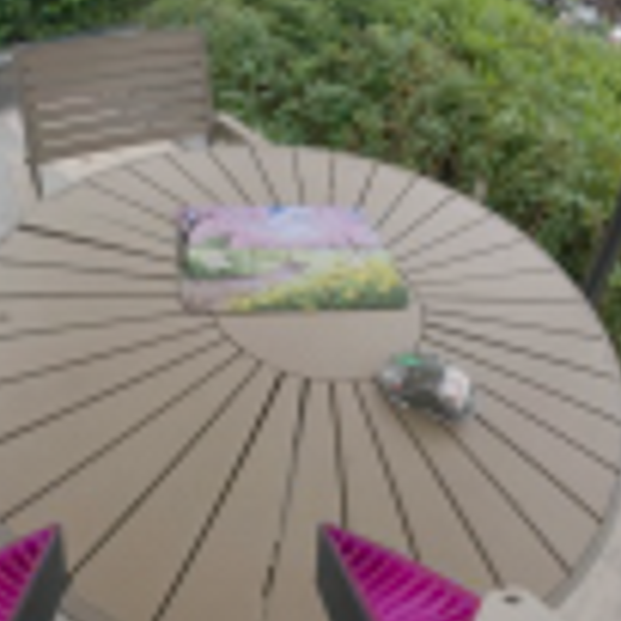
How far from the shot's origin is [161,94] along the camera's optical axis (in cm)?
125.2

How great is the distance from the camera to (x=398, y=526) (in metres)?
0.424

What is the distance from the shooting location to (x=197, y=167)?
0.838 m

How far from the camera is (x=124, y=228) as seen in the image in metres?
0.671

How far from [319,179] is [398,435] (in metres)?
0.495

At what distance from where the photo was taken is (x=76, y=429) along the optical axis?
43.2 cm

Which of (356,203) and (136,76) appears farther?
(136,76)

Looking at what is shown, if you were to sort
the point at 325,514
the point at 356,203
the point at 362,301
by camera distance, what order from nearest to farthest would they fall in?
the point at 325,514 < the point at 362,301 < the point at 356,203

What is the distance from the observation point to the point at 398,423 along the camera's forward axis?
1.672 feet

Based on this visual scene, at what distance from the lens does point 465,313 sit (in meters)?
0.657

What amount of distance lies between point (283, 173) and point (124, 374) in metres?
0.490

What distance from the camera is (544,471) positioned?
1.616 feet

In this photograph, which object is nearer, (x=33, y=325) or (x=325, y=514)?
(x=325, y=514)

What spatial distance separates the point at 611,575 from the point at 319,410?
135.0 cm

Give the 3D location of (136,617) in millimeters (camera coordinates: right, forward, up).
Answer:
(-116, 326, -224)

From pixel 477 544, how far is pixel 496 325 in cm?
30.2

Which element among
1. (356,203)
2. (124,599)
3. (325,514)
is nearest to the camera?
(124,599)

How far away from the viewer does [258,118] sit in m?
2.634

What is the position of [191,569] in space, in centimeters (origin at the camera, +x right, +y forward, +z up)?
(-8.3, 36.5, -19.7)

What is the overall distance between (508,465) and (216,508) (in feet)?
0.943

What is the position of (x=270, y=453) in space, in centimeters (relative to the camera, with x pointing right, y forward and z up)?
(-3.2, 45.7, -12.5)

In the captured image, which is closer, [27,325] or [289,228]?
[27,325]

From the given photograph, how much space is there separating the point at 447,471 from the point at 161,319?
1.093 feet
